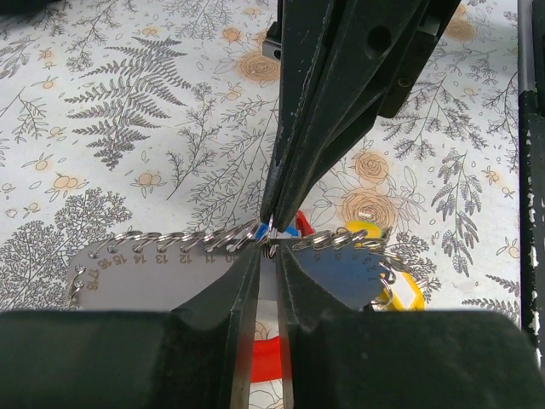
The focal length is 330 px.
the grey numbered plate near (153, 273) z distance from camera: 5.8 inches
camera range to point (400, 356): 1.2 inches
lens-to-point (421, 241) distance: 9.0 inches
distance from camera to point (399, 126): 11.0 inches
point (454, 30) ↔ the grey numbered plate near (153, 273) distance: 15.3 inches
